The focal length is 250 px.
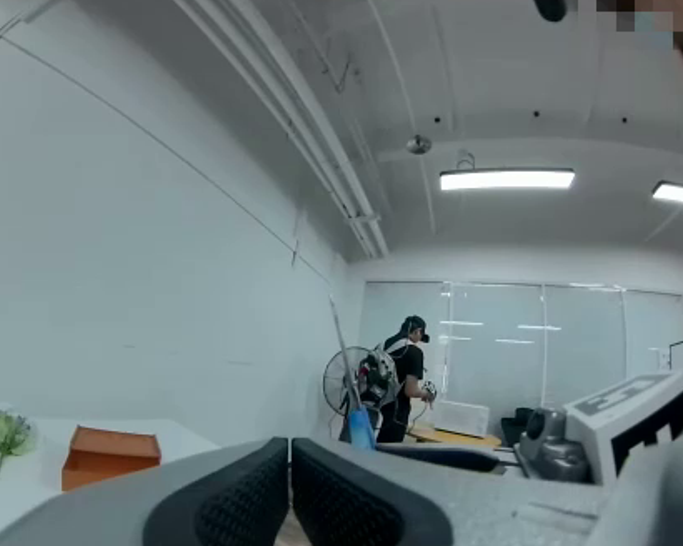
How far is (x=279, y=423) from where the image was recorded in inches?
76.46

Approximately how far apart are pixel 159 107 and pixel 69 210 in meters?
0.800

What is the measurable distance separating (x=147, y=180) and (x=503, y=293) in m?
3.525

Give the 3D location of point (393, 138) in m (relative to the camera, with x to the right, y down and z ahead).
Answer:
(0.636, -1.557, 2.875)

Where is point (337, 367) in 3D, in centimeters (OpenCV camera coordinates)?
(-2.4, 101.6, 261.2)

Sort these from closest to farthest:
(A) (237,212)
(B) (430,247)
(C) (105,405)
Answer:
(C) (105,405) < (A) (237,212) < (B) (430,247)

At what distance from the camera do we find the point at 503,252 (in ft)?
10.069

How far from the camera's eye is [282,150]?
2.271 m

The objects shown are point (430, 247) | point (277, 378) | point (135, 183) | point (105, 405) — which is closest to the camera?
point (105, 405)

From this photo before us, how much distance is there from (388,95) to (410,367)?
8.556 ft

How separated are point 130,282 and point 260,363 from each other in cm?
115.8

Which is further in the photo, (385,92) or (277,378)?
(385,92)

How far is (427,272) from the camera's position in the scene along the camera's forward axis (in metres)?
3.275

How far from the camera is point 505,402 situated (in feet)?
7.937

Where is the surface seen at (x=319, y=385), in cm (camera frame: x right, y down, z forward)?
(-23.3, 130.5, 272.7)

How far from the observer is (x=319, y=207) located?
2924 millimetres

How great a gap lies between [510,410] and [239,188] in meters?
3.421

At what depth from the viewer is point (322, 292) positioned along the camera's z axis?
9.437 ft

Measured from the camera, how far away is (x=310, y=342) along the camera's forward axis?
2.575m

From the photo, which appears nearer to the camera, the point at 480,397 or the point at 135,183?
the point at 135,183

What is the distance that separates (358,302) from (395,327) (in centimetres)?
58.1

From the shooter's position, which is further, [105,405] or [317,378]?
[317,378]

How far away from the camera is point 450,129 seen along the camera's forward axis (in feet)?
8.531
